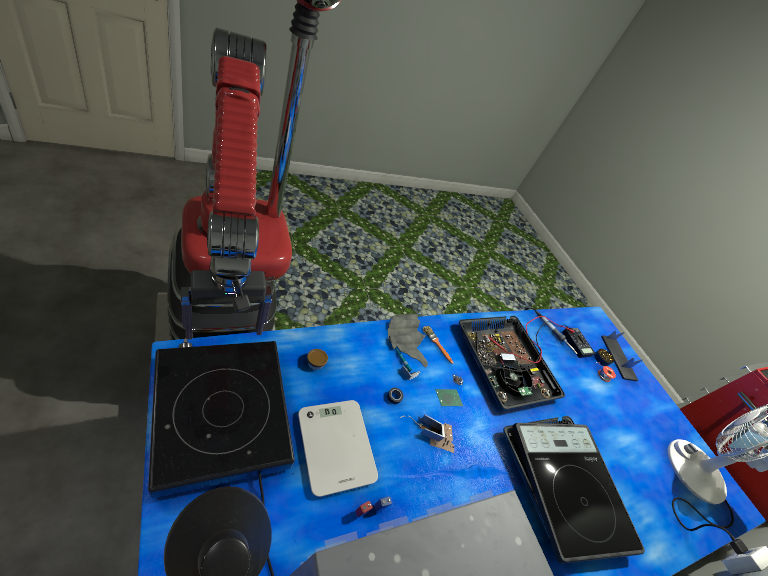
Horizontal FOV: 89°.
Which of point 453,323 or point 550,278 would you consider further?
point 550,278

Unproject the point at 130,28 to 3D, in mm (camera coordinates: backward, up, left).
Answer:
(-2093, 1389, 1356)

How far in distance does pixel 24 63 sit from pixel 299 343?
7.608ft

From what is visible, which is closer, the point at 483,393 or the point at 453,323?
the point at 483,393

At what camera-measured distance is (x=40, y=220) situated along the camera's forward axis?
2.02m

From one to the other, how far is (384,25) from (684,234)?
2383mm

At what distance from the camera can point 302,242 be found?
2564mm

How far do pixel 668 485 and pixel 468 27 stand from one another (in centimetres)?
274.2

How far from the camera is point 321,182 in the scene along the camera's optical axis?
3.09 m

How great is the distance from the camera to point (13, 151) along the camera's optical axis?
226.5 centimetres

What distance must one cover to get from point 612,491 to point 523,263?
2.36 m

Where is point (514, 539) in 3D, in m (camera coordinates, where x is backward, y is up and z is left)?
(-0.699, -0.450, -0.233)

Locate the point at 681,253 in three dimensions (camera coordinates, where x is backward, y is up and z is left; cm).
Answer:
(-262.8, 23.2, -199.9)

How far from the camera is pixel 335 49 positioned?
2.46 meters

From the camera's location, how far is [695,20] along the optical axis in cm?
253.9

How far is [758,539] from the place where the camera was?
1.33m

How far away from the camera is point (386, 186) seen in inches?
132.61

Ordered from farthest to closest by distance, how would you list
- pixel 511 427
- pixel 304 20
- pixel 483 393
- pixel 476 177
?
pixel 476 177
pixel 483 393
pixel 511 427
pixel 304 20

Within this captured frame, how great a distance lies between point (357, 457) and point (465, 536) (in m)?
0.38

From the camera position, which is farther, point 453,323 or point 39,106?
point 39,106

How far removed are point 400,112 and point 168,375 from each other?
259.4 centimetres

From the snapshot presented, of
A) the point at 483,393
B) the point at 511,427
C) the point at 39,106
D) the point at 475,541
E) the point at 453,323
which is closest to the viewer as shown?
the point at 475,541

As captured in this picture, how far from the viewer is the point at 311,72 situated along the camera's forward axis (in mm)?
2526
